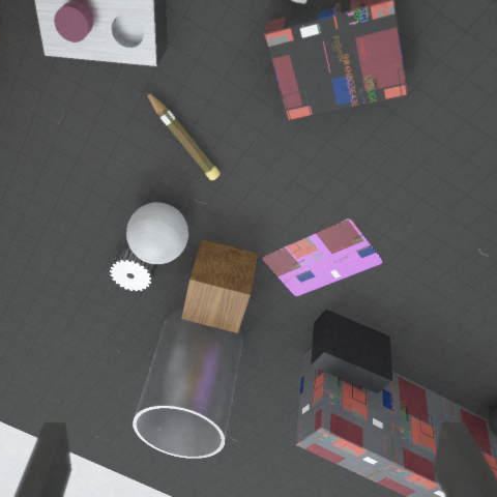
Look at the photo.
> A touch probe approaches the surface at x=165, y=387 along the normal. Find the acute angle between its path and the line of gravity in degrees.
Approximately 90 deg
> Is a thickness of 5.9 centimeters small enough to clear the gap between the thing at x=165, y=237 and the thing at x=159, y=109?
No
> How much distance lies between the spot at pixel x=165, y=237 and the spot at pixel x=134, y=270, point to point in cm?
Approximately 7.8 centimeters
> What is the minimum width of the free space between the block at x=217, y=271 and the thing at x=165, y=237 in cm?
Approximately 1.4 centimeters
